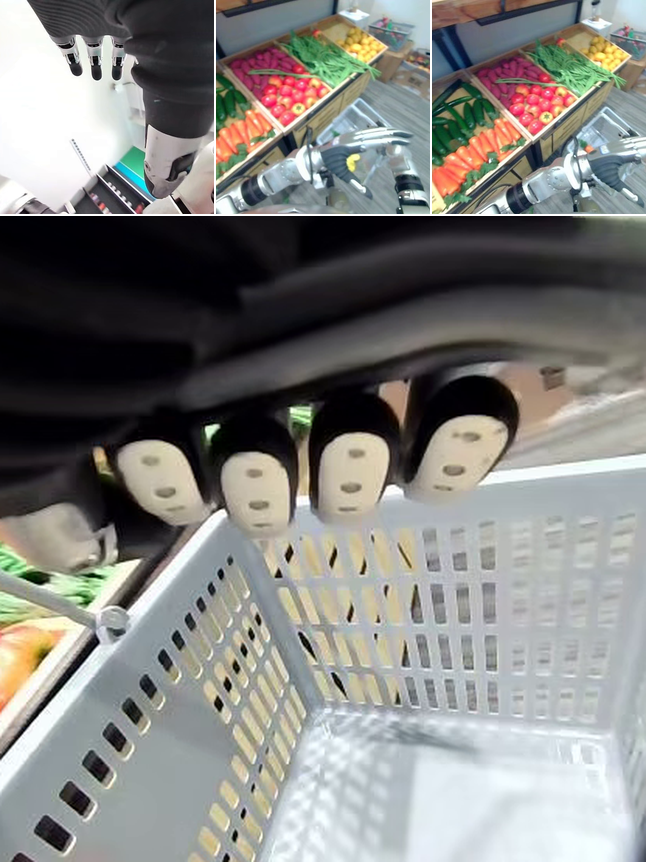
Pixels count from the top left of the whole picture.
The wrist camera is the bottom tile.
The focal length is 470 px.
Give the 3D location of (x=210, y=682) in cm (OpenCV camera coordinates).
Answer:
(-6.7, 8.6, 26.9)

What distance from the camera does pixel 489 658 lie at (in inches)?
12.11

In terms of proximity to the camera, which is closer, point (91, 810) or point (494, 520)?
point (91, 810)

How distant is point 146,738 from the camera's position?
0.216 meters

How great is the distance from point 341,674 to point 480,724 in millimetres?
99

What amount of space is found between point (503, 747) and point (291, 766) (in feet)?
0.474

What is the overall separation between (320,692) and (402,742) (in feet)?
0.238

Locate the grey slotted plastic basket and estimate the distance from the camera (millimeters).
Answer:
[430,632], 311 millimeters

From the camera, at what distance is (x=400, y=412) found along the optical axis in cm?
9.0

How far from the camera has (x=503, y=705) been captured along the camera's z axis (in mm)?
322

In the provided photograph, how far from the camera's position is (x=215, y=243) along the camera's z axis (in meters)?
0.050

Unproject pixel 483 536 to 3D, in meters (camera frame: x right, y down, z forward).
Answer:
(0.084, -0.001, 0.263)

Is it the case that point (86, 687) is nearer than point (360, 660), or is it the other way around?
point (86, 687)

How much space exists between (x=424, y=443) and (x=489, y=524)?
0.187 metres

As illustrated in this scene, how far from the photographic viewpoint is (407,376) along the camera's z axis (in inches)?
2.93

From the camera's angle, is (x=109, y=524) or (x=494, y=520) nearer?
(x=109, y=524)

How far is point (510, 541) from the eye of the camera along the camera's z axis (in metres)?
0.260

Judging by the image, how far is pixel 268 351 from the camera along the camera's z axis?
65 millimetres
